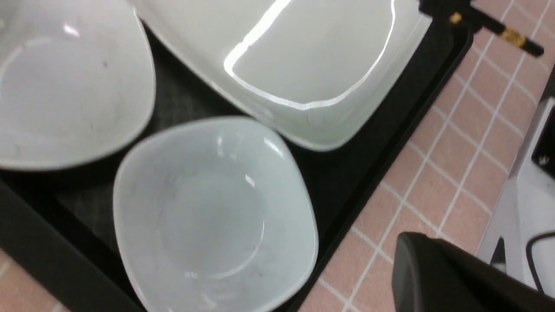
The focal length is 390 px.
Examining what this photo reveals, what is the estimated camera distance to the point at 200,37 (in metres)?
0.310

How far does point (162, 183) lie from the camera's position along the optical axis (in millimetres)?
263

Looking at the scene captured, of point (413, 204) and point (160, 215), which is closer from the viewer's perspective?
point (160, 215)

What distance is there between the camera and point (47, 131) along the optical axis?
26.0 centimetres

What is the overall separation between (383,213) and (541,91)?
0.242 m

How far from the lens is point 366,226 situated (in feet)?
1.035

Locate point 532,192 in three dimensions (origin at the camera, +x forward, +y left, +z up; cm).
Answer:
(38.8, -24.9, -3.1)

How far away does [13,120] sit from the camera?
25.5 cm

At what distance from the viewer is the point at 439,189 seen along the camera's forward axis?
0.347 metres

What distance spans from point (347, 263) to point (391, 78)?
16.6 cm

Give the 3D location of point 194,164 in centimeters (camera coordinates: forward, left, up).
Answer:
(27.3, 5.9, -0.2)

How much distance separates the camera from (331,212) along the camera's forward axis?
0.308m

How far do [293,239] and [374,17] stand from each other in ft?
0.750

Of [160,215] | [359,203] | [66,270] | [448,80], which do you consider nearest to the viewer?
[66,270]

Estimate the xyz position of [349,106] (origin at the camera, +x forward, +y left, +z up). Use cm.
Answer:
(33.3, -6.0, 4.6)

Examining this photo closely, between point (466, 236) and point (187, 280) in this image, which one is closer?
point (187, 280)

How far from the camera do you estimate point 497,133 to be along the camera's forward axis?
0.384m

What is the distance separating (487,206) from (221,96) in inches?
10.05

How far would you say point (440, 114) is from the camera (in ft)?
1.215

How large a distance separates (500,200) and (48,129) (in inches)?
14.76

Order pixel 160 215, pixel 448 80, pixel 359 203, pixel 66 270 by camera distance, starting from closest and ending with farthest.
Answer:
pixel 66 270 → pixel 160 215 → pixel 359 203 → pixel 448 80

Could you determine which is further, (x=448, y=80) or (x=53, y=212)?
(x=448, y=80)

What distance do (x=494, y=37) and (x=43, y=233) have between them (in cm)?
44.5
